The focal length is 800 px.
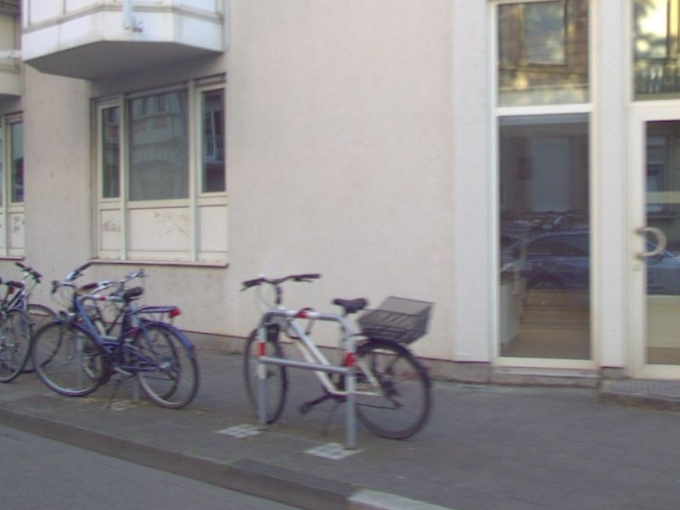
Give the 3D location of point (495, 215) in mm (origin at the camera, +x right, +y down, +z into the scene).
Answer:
(1380, -343, 6976)

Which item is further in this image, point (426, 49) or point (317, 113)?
point (317, 113)

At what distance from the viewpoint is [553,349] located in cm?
891

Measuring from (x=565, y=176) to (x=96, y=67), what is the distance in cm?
658

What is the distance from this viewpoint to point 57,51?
30.0 feet

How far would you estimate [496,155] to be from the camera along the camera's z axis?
6.96 meters

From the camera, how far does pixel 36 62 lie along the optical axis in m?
9.64

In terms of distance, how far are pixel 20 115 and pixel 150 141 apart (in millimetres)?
3158

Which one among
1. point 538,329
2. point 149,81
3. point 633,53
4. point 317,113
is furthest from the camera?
point 149,81

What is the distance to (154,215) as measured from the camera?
1016 cm

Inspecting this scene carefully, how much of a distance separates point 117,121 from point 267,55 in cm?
276

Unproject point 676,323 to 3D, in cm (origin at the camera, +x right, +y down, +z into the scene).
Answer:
(332, 66, 770)

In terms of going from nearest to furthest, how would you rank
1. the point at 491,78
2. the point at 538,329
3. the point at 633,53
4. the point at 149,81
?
the point at 633,53 → the point at 491,78 → the point at 538,329 → the point at 149,81

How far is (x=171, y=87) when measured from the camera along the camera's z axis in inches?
386

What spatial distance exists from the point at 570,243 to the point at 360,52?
17.5ft

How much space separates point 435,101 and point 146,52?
378cm

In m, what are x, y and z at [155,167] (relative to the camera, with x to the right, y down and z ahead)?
(-2.27, -1.06, 10.19)

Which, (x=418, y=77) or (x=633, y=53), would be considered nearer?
(x=633, y=53)

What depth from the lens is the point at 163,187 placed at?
32.9 feet

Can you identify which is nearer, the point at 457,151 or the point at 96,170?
the point at 457,151

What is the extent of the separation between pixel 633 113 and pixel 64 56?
6.31 metres

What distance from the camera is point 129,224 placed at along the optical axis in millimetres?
10513

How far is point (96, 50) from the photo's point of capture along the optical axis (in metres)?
9.05
